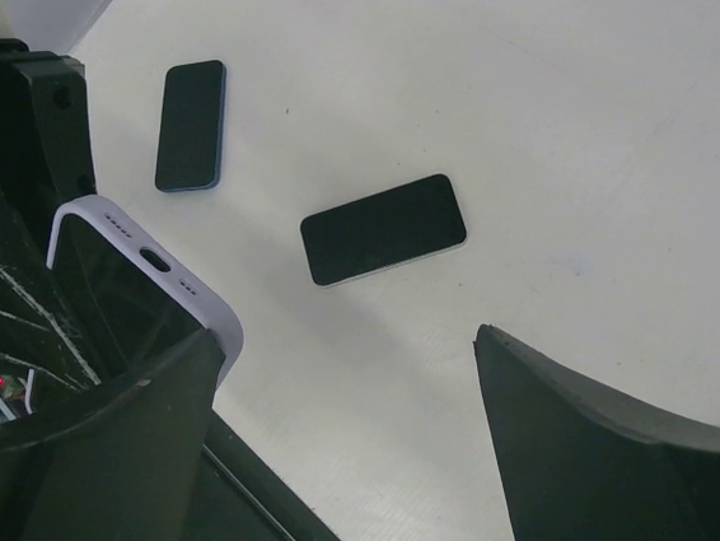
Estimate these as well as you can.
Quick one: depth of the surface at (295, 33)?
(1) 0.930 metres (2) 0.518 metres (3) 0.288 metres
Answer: 2
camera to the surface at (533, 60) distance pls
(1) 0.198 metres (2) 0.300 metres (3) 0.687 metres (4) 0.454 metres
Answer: 4
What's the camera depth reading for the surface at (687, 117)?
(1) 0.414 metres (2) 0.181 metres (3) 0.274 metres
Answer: 1
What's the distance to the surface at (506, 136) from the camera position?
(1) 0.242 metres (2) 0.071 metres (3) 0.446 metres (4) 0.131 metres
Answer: 3
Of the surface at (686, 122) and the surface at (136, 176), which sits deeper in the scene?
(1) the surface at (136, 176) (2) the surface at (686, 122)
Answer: 1
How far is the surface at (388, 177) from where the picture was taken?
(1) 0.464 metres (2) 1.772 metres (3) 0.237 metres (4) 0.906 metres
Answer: 1
